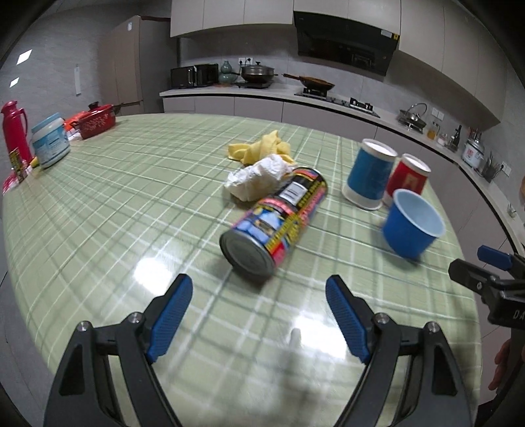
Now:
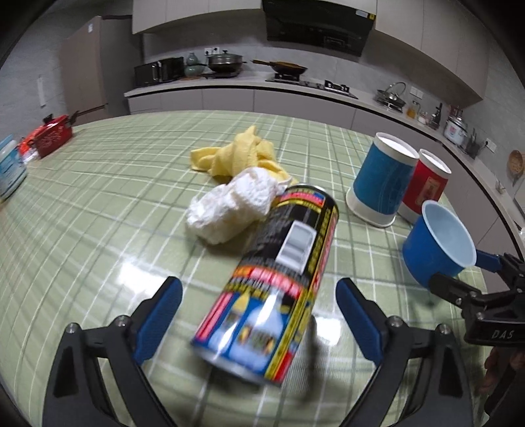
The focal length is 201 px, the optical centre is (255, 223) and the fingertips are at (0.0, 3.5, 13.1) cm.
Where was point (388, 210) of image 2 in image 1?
[371, 195]
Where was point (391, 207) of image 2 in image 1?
[373, 193]
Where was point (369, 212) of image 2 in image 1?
[357, 197]
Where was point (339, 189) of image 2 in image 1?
[337, 182]
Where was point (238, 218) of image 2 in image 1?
[260, 182]
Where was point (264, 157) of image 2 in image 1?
[282, 152]
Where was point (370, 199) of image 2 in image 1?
[357, 187]
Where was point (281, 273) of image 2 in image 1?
[281, 202]
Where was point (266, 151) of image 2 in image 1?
[284, 148]
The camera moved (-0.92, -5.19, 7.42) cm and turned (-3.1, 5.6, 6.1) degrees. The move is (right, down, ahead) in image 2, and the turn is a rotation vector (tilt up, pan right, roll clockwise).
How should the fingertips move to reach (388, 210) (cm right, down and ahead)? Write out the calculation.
In image 1: (371, 195)
Lens distortion: large, but it has little effect on this depth
Corrected for the turn = (371, 195) rotated by (3.1, -5.6, -6.1) degrees = (343, 175)
Parallax in x = 343 - 388 = -45 px
Pixels from centre = 343 - 255 = 88 px
Depth = (focal length × move right - pixels from centre × move ahead) / parallax = (201 × (-0.92) - 88 × 7.42) / (-45) = (-184.92 - 652.96) / (-45) = -837.88 / (-45) = 18.6 cm
Right of the camera ≈ 14.6 cm
Down from the camera ≈ -1.5 cm
Offset = (right, down, depth) - fingertips = (14.6, -1.5, 18.6) - (0.0, 3.5, 13.1) = (14.6, -5.0, 5.5) cm
Is that point where the fingertips would close? no
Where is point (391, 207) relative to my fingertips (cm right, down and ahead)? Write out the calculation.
In image 1: (373, 193)
Lens distortion: too large to triangulate
Depth by eye ≈ 17.3 cm
Right of the camera ≈ 14.0 cm
Down from the camera ≈ -1.7 cm
Offset = (right, down, depth) - fingertips = (14.0, -1.7, 17.3) - (0.0, 3.5, 13.1) = (14.0, -5.2, 4.2) cm
Is that point where the fingertips would close? no
